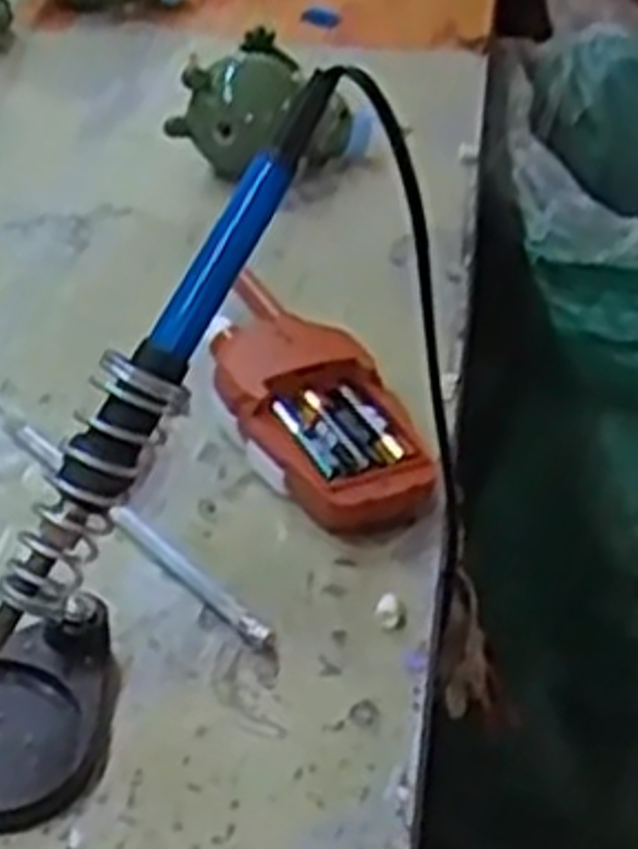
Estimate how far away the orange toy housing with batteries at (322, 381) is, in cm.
57.6
